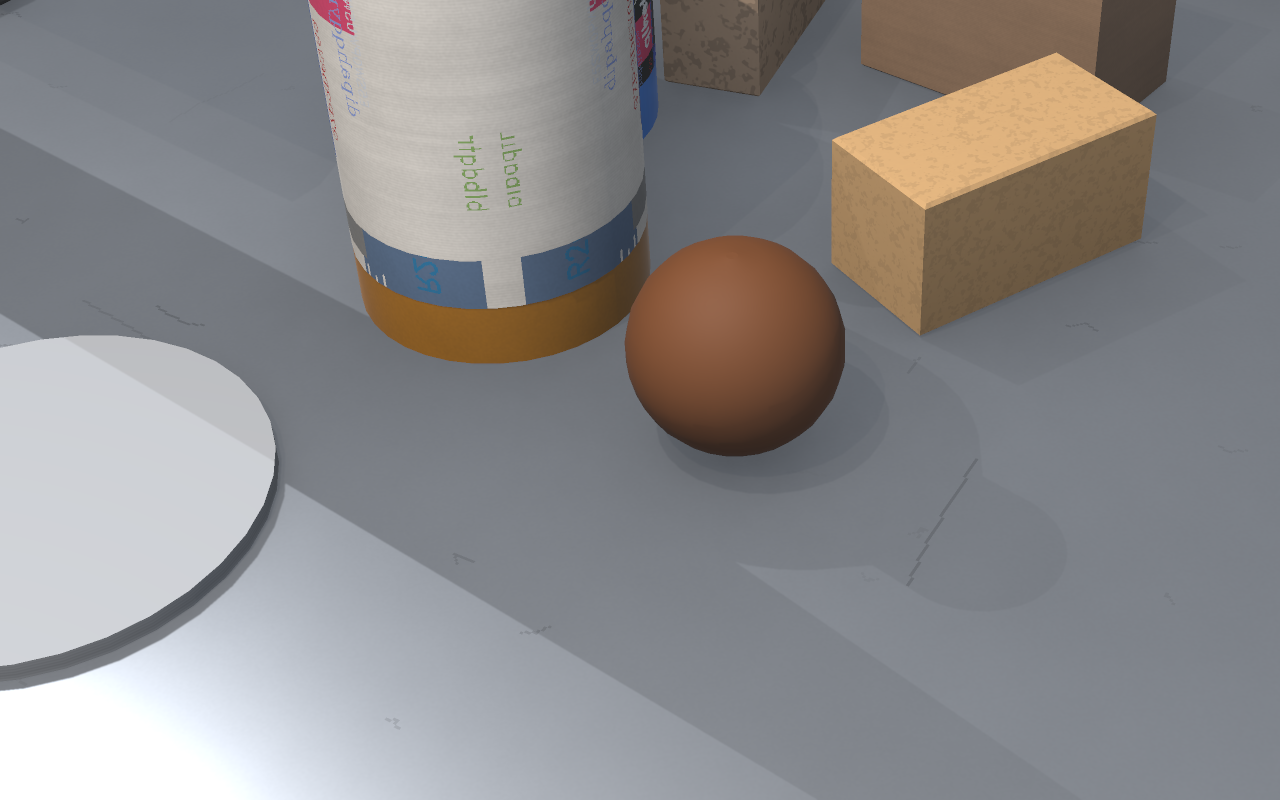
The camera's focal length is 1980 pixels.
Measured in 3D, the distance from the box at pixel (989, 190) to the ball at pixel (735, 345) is 8 cm.
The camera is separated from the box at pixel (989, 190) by 42 cm.
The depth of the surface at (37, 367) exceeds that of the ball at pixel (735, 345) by 6 cm.
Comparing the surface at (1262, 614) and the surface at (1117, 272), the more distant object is the surface at (1117, 272).
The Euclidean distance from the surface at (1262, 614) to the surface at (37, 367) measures 26 cm.
